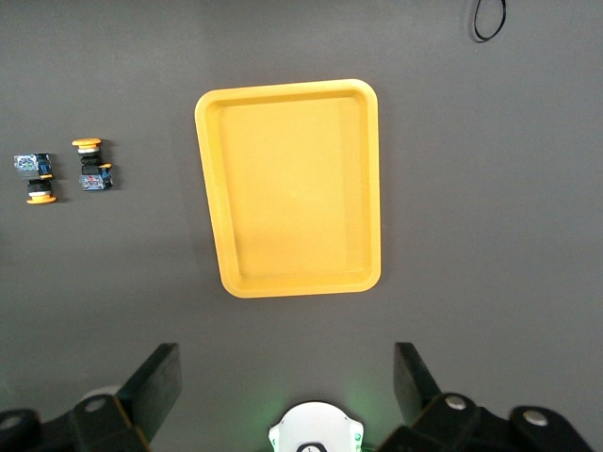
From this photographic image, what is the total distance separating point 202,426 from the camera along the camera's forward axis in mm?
751

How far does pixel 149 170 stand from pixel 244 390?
454 millimetres

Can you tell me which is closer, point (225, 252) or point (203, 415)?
point (225, 252)

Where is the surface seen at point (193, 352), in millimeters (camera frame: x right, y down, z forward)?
(-212, 240, 696)

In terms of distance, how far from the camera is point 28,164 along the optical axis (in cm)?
56.9

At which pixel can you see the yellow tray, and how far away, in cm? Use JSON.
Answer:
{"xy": [292, 188], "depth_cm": 58.9}

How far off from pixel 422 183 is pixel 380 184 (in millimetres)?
67

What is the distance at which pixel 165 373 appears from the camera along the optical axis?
5.34 inches

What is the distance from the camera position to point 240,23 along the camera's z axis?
52.0 centimetres

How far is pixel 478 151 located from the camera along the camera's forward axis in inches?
22.19

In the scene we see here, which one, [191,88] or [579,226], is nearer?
[191,88]

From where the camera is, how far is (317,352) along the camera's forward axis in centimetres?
68.6

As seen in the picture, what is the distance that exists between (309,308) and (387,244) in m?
0.181

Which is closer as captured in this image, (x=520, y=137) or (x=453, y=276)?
(x=520, y=137)

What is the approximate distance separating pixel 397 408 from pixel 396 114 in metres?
0.559

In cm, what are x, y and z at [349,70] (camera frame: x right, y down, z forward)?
(6.6, -23.1, 53.4)

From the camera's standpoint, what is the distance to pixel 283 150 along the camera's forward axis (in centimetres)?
57.1

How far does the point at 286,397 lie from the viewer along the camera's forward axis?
72.1cm
